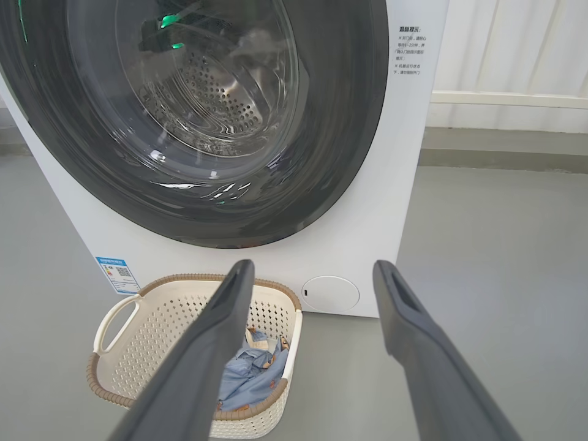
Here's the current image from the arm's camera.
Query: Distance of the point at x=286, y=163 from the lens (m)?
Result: ~0.381 m
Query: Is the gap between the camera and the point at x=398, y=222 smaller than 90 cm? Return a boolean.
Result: true
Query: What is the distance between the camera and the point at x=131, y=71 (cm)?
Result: ~41.2 cm
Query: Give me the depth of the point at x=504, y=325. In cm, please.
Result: ~54.8 cm
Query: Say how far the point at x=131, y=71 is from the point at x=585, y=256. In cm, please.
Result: ~99.7 cm
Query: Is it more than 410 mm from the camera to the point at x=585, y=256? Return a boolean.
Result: true
